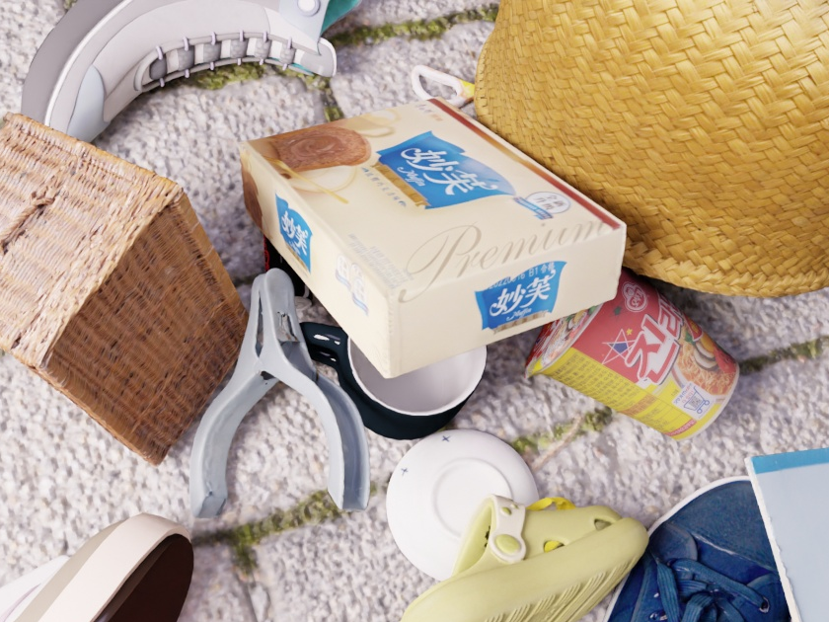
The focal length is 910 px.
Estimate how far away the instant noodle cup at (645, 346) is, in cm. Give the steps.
Edges: (543, 326), (726, 404)
Real size ~ 13.3 cm
Apparent size = sqrt((726 - 543)**2 + (404 - 326)**2) = 199 px
Depth = focal length * real size / apparent size = 910 * 13.3 / 199 = 60.8 cm
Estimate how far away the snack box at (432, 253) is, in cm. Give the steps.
Edges: (241, 147), (616, 289)
Real size ~ 24.4 cm
Apparent size = sqrt((616 - 241)**2 + (289 - 147)**2) = 401 px
Depth = focal length * real size / apparent size = 910 * 24.4 / 401 = 55.4 cm
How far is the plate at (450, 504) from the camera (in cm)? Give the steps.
Edges: (399, 548), (513, 448)
Real size ~ 10.0 cm
Apparent size = sqrt((513 - 399)**2 + (548 - 448)**2) = 152 px
Depth = focal length * real size / apparent size = 910 * 10.0 / 152 = 59.9 cm
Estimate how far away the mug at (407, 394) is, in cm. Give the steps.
Edges: (303, 336), (486, 363)
Real size ~ 11.9 cm
Apparent size = sqrt((486 - 303)**2 + (363 - 336)**2) = 185 px
Depth = focal length * real size / apparent size = 910 * 11.9 / 185 = 58.5 cm
